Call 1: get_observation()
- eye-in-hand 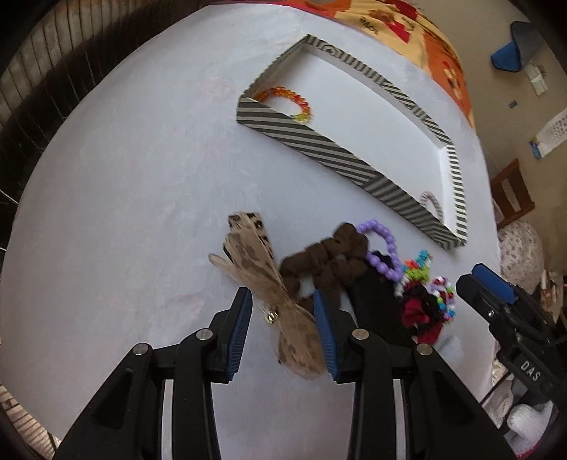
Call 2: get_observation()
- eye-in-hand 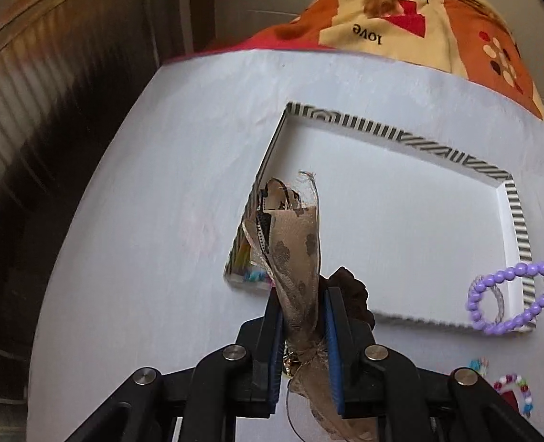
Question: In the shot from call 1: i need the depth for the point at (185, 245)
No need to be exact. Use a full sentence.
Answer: The distance from the camera to the point at (185, 245) is 15 cm.

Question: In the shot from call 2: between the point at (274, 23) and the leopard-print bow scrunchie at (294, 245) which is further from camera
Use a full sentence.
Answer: Comparing the point at (274, 23) with the leopard-print bow scrunchie at (294, 245), the object at greater depth is the point at (274, 23).

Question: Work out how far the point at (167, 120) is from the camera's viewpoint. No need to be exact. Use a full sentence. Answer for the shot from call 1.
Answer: Relative to the camera, the point at (167, 120) sits at a depth of 17 cm.

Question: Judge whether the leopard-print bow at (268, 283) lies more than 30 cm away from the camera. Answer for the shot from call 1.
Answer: No.

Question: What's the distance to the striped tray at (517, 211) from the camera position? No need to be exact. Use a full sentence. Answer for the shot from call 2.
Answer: The distance between the lens and the striped tray at (517, 211) is 28 cm.

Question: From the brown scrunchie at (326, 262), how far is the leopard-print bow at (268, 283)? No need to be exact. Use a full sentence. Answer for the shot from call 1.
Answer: The leopard-print bow at (268, 283) lies at a distance from the brown scrunchie at (326, 262) of about 5 cm.

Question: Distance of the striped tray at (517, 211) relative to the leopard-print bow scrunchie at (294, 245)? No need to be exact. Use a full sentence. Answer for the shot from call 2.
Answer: A straight line from the leopard-print bow scrunchie at (294, 245) to the striped tray at (517, 211) would be 36 cm long.

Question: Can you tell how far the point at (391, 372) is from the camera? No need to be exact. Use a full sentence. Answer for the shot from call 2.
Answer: The point at (391, 372) sits 7 cm from the camera.

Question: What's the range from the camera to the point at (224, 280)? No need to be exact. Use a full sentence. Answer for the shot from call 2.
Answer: Along the camera's viewing axis, the point at (224, 280) is 27 cm out.

